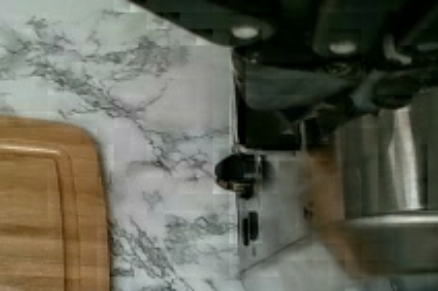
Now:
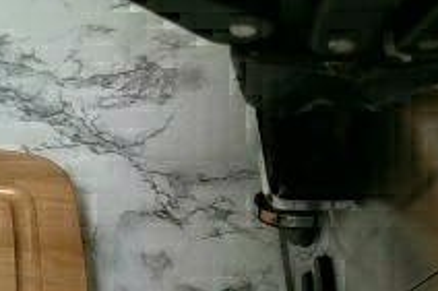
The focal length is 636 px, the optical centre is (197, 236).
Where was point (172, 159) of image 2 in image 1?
[165, 122]
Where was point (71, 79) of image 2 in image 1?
[91, 56]
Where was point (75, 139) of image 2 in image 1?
[96, 105]
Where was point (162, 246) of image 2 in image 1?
[156, 187]
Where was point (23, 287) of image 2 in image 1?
[66, 218]
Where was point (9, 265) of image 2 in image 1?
[56, 203]
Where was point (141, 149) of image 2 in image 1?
[143, 113]
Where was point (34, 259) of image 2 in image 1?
[72, 198]
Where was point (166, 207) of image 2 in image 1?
[159, 158]
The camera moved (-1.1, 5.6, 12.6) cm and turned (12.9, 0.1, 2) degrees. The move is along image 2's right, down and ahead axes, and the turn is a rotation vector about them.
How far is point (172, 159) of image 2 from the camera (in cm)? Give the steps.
In image 1: (165, 122)
Lens distortion: small
Corrected for the turn = (165, 122) rotated by (-12.9, -0.1, -2) degrees = (163, 268)
Disparity in y = 268 - 159 = 109 px
Pixels from centre = 268 - 236 = 32 px
Depth = (focal length * move down - pixels from centre * move ahead) / disparity = (636 * 5.6 - 32 * 12.6) / 109 = (3561.6 - 403.2) / 109 = 3158.4 / 109 = 29.0 cm
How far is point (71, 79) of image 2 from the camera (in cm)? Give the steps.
In image 1: (91, 56)
Lens distortion: small
Corrected for the turn = (91, 56) rotated by (-12.9, -0.1, -2) degrees = (90, 207)
Disparity in y = 207 - 79 = 128 px
Pixels from centre = 207 - 236 = -29 px
Depth = (focal length * move down - pixels from centre * move ahead) / disparity = (636 * 5.6 - (-29) * 12.6) / 128 = (3561.6 - (-365.4)) / 128 = 3927 / 128 = 30.7 cm
